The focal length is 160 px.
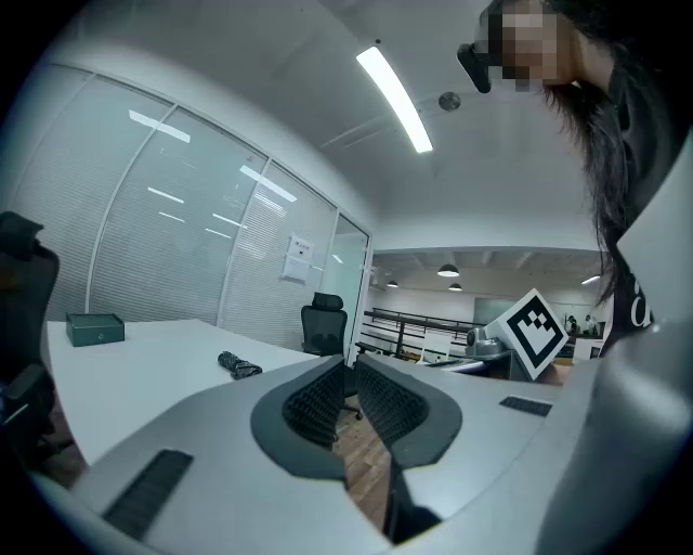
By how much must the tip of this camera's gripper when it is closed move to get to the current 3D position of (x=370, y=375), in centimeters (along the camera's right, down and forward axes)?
(0.6, 0.7, -2.0)

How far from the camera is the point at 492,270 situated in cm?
402.6

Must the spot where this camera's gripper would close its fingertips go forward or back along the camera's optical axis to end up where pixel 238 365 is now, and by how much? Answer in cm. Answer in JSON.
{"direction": "forward", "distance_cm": 37.9}

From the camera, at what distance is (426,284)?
4.374 metres

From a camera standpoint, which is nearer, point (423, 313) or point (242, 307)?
point (242, 307)

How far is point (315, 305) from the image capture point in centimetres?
156.0

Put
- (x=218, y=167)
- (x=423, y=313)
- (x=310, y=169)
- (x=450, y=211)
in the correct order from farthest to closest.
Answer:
(x=423, y=313) > (x=450, y=211) > (x=310, y=169) > (x=218, y=167)

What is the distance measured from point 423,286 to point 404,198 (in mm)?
2586

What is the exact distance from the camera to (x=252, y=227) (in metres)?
1.329

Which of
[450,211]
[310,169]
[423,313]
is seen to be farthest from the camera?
[423,313]

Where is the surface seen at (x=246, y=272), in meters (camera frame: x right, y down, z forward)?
(-0.897, -0.031, 1.318)

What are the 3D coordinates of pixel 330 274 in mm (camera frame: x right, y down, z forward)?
(-225, -18, 2195)

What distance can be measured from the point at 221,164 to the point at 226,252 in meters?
0.767

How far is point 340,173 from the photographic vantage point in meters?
2.193

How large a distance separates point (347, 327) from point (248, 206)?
2.152 m

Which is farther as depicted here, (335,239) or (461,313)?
(461,313)

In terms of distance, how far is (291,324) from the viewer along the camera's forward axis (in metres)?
1.715

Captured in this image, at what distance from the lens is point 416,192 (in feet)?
8.821

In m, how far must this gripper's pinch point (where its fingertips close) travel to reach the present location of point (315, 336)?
1.472

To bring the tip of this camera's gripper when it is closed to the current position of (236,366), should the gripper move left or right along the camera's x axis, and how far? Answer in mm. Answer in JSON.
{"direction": "left", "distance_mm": 414}

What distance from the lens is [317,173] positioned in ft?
6.141

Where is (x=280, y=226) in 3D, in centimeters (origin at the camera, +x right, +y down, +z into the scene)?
(-67.5, -51.0, 155.6)

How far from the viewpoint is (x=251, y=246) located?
133.8 centimetres

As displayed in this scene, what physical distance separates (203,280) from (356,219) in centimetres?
218.8

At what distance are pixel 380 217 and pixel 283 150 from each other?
2124mm

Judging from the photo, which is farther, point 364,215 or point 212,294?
point 364,215

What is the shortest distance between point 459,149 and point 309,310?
3.097m
